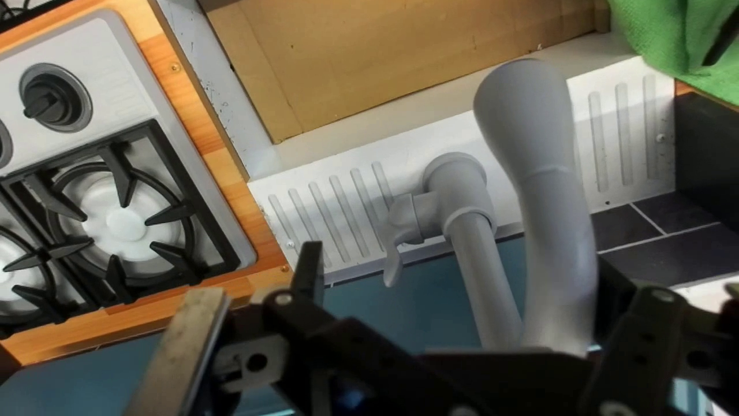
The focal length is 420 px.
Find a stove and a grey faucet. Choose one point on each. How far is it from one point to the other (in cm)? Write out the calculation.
Stove: pixel (122, 219), depth: about 33.0 cm
Grey faucet: pixel (479, 271), depth: about 23.0 cm
Difference in the image plane: about 25.3 cm
Depth difference = 33.0 - 23.0 = 10.0 cm
Distance = sqrt(difference in the image plane^2 + depth difference^2) = sqrt(25.3^2 + 10.0^2) = 27.2 cm
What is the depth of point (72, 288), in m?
0.37
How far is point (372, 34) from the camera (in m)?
0.37
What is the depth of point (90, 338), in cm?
42.5
